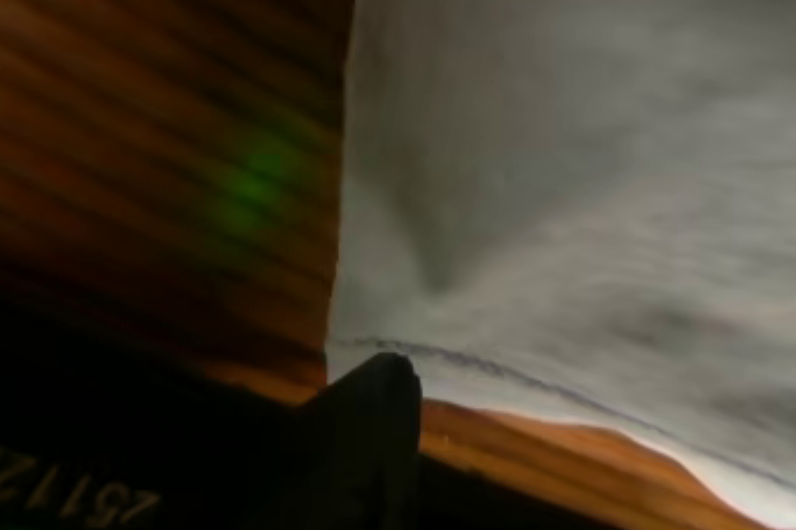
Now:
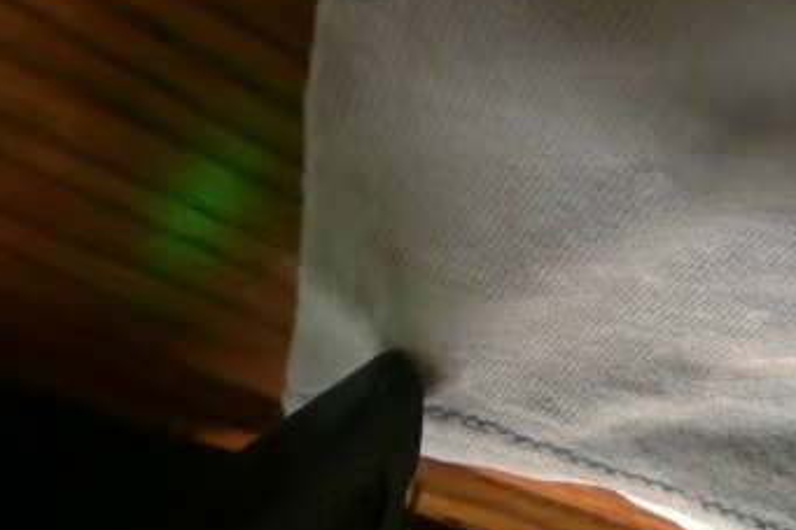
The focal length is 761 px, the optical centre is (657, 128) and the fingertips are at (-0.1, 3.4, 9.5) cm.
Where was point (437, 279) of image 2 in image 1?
[458, 232]
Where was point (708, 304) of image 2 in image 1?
[695, 254]
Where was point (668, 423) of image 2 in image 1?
[671, 376]
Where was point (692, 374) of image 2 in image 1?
[683, 324]
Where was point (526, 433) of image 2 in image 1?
[536, 376]
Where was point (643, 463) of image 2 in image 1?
[642, 407]
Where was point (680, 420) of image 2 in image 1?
[681, 373]
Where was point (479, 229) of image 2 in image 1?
[497, 182]
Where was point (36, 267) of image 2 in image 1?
[119, 230]
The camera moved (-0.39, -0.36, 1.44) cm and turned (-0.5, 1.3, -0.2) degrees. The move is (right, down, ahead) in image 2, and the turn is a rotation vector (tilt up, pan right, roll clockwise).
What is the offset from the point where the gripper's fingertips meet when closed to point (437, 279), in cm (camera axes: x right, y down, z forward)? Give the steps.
In image 1: (458, 232)
Lens distortion: small
Without the rotation = (458, 232) rotated by (0.5, -1.3, 0.2) degrees = (439, 225)
Shift in y = 225 − 279 = -54 px
Pixels from centre = 225 − 128 = 97 px
Depth = (focal length × move down − pixels from centre × move ahead) ÷ shift = (761 × (-0.36) − 97 × 1.44) ÷ (-54) = (-273.96 − 139.68) ÷ (-54) = -413.64 ÷ (-54) = 7.7 cm
Right of the camera = (x − centre x) × depth ÷ focal length = (437 − 657) × 7.7 ÷ 761 = -2.2 cm
Down from the camera = (y − centre y) × depth ÷ focal length = (279 − 128) × 7.7 ÷ 761 = 1.5 cm
From the fingertips = (right, down, depth) − fingertips = (-2.2, 1.5, 7.7) − (-0.1, 3.4, 9.5) = (-2.1, -1.9, -1.8) cm
Would the fingertips close on that exact spot? no
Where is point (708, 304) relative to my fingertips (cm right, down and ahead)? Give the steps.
In image 1: (695, 254)
Lens distortion: small
Without the rotation = (695, 254) rotated by (0.5, -1.3, 0.2) degrees = (677, 247)
Shift in y = 247 − 304 = -57 px
Pixels from centre = 247 − 128 = 119 px
Depth = (focal length × move down − pixels from centre × move ahead) ÷ shift = (761 × (-0.36) − 119 × 1.44) ÷ (-57) = (-273.96 − 171.36) ÷ (-57) = -445.32 ÷ (-57) = 7.8 cm
Right of the camera = (x − centre x) × depth ÷ focal length = (708 − 657) × 7.8 ÷ 761 = 0.5 cm
Down from the camera = (y − centre y) × depth ÷ focal length = (304 − 128) × 7.8 ÷ 761 = 1.8 cm
From the fingertips = (right, down, depth) − fingertips = (0.5, 1.8, 7.8) − (-0.1, 3.4, 9.5) = (0.6, -1.6, -1.7) cm
Would the fingertips close on that exact spot? no
